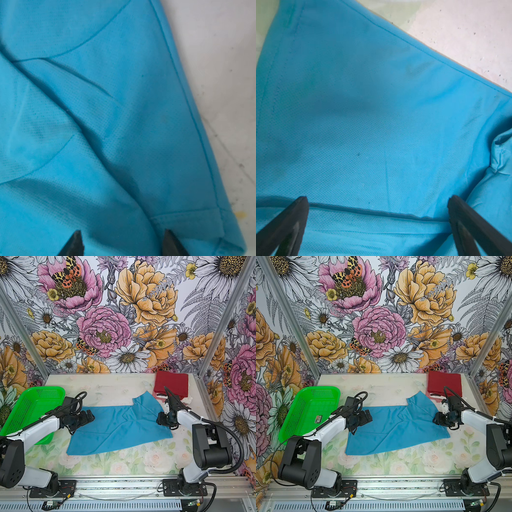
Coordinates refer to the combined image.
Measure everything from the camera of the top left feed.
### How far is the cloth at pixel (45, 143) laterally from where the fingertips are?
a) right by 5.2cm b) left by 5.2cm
b

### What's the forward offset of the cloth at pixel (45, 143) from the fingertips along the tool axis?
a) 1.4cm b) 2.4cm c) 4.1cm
c

